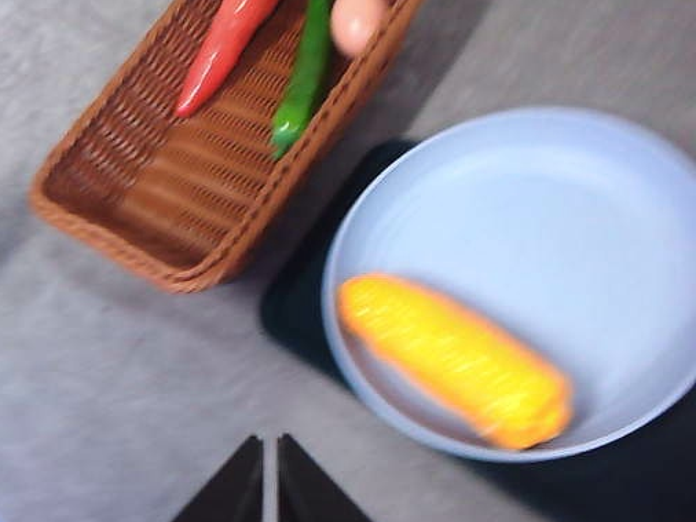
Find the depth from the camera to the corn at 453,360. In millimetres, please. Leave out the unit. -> 299
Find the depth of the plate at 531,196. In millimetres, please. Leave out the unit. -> 362
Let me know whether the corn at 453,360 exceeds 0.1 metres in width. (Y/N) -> N.
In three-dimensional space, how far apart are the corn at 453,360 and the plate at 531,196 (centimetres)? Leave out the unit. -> 12.7
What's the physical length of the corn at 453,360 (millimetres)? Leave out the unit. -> 128
